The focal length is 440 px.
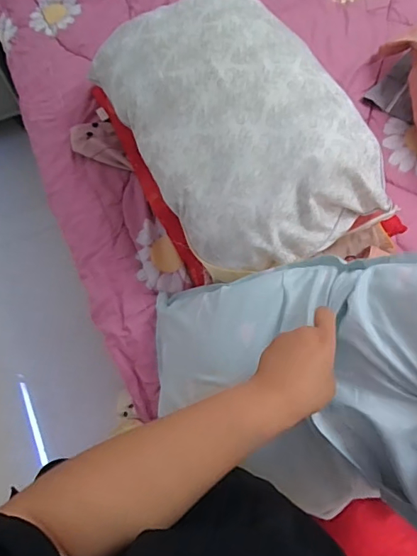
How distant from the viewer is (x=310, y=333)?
0.42 metres

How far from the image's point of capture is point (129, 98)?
2.446 ft

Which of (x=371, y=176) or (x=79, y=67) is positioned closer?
(x=371, y=176)

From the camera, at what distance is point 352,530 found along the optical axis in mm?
636

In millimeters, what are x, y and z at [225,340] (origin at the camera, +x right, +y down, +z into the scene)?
(23, 87, 624)

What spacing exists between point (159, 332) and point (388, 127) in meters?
0.66

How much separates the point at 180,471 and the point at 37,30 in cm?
111.0

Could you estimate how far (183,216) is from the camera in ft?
2.34

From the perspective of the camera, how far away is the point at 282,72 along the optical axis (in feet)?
2.24

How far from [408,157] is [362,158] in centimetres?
32.2

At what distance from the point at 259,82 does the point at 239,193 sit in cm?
17.7

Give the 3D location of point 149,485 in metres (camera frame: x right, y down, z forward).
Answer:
(-0.043, 0.150, 0.327)

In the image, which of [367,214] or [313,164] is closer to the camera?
[313,164]

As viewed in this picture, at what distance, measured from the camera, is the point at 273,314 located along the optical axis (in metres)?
0.60

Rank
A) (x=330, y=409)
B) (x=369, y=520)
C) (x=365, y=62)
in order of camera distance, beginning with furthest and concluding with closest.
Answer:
(x=365, y=62) → (x=369, y=520) → (x=330, y=409)

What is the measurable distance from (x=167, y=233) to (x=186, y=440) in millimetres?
580

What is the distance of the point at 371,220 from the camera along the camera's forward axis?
75.9 cm

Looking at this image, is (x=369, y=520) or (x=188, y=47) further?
(x=188, y=47)

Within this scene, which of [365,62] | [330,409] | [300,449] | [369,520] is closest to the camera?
[330,409]

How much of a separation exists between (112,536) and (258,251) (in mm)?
464

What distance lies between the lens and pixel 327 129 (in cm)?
67.2

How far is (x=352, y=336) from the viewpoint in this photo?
18.38 inches

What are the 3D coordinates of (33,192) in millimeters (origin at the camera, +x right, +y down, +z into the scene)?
(-716, -350, 1804)
